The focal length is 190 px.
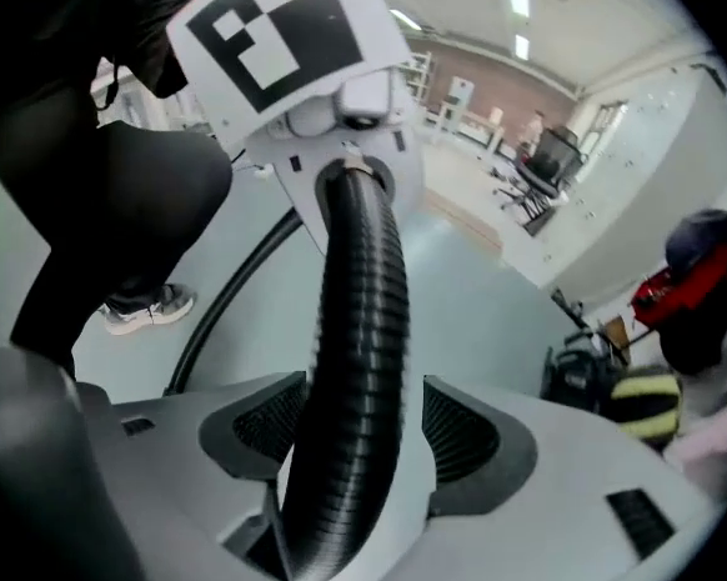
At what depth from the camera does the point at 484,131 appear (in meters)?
3.555

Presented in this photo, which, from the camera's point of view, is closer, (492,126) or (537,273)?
(537,273)

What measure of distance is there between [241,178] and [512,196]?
9.052 feet

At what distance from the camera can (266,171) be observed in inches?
32.36

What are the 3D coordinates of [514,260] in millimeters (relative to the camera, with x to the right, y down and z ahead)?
(1230, -237, 1305)

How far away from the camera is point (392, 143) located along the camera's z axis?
9.4 cm

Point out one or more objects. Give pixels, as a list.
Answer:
- hose (364, 309)

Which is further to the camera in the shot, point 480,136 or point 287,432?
point 480,136

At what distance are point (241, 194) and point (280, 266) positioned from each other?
47.8 centimetres

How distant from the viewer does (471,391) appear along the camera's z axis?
6.7cm

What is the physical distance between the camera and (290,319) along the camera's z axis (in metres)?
0.482

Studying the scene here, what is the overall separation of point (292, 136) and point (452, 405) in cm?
15.3

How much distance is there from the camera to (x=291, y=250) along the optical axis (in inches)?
23.67

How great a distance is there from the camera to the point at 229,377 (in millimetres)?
373

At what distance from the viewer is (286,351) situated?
437 millimetres

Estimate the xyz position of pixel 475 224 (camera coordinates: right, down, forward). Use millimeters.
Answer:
(749, -439, 1123)

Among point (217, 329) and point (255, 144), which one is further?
point (217, 329)

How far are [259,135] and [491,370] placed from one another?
0.685 meters
